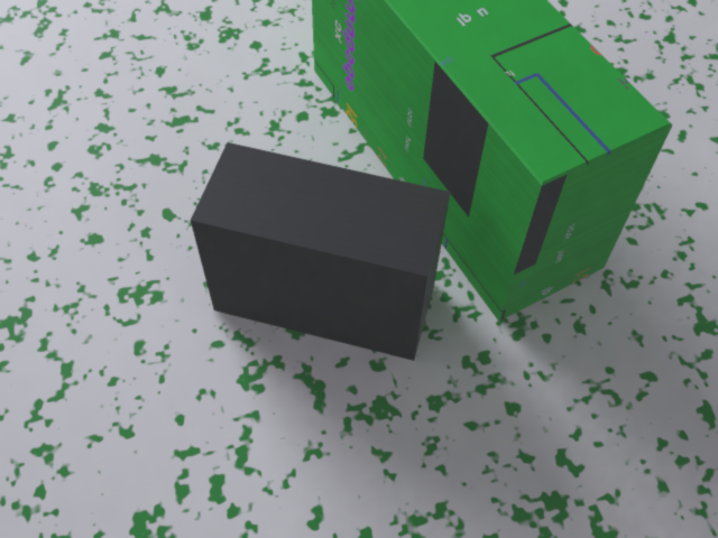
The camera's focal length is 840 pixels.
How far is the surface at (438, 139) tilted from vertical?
0°.
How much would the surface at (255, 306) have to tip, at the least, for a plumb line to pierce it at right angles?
90°.
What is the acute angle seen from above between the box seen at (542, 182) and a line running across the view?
61°.
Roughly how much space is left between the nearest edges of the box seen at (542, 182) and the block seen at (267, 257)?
14 mm.
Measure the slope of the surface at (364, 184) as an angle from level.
0°.
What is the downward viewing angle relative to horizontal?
57°.
